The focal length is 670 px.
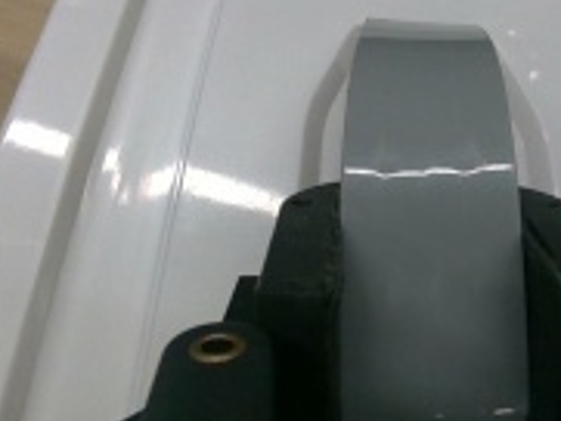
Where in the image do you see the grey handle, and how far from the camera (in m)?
(419, 208), 0.096 m

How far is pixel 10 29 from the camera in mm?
403

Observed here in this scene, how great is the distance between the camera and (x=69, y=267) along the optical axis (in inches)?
5.91

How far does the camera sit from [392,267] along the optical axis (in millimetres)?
93

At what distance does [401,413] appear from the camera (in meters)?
0.087

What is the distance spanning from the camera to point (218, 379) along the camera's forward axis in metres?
0.069

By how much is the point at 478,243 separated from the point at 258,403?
43 mm

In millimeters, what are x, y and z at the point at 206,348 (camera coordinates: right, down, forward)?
(-8, 15, 76)

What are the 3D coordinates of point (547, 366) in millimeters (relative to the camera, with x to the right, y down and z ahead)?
(33, 20, 81)

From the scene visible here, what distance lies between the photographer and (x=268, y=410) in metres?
0.065

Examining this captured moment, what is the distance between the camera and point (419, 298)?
3.59 inches

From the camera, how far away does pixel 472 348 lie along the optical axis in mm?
88
